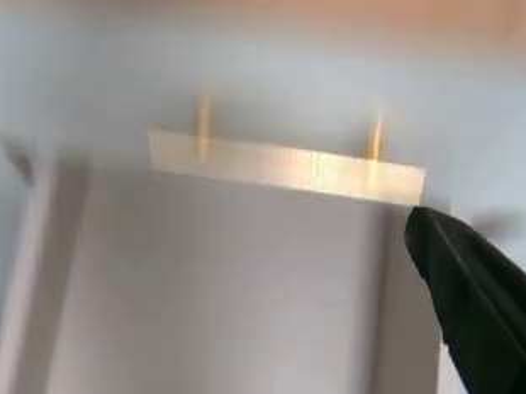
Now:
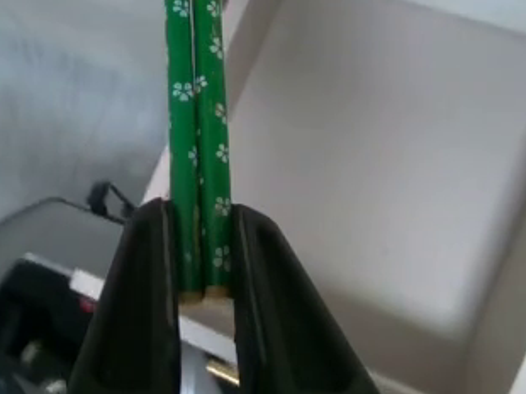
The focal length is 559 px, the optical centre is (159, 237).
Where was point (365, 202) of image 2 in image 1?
[227, 353]
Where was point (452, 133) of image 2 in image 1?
[292, 265]
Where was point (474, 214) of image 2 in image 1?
[334, 342]
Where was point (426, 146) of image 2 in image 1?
[272, 282]
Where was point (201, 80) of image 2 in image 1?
moved
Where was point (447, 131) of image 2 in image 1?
[287, 264]
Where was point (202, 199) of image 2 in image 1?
moved
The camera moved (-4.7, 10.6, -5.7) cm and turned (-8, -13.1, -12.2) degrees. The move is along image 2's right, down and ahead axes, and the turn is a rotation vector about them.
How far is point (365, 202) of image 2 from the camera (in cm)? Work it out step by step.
Match in image 1: (227, 353)
Lens distortion: small
Corrected for the turn = (227, 353) rotated by (8, 13.1, 12.2) degrees = (340, 303)
Parallax in y = 303 - 202 = 101 px
Pixels from centre = 303 - 237 = 66 px
Depth = (focal length * move down - pixels from centre * move ahead) / parallax = (559 * 10.6 - 66 * (-5.7)) / 101 = (5925.4 - (-376.2)) / 101 = 6301.6 / 101 = 62.4 cm
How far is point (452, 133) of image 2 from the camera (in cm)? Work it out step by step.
Match in image 1: (292, 265)
Lens distortion: small
Corrected for the turn = (292, 265) rotated by (8, 13.1, 12.2) degrees = (435, 230)
Parallax in y = 230 - 133 = 97 px
Pixels from centre = 230 - 237 = -7 px
Depth = (focal length * move down - pixels from centre * move ahead) / parallax = (559 * 10.6 - (-7) * (-5.7)) / 97 = (5925.4 - 39.9) / 97 = 5885.5 / 97 = 60.7 cm
